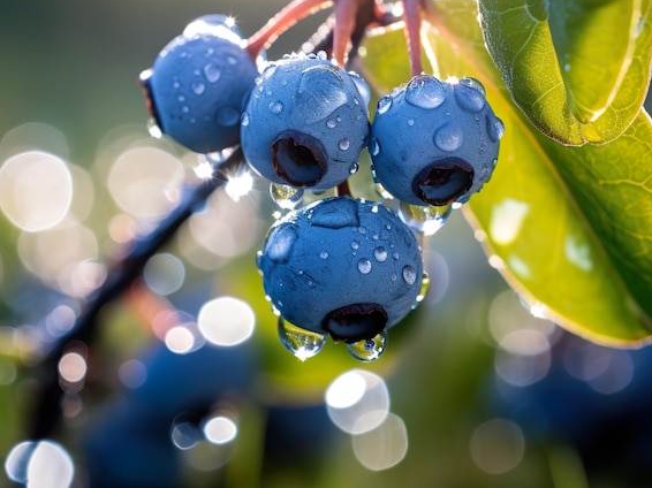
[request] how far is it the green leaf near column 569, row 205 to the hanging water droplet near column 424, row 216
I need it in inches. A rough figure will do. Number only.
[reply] 1
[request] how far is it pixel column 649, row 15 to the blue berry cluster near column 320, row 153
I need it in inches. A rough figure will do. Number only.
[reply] 1
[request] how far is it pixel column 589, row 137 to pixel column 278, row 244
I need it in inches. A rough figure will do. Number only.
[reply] 1
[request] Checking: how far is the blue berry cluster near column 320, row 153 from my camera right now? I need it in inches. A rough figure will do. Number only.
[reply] 4
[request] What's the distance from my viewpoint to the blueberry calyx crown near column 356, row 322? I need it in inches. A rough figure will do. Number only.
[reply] 4
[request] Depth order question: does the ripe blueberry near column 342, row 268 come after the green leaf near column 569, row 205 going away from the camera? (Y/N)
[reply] N
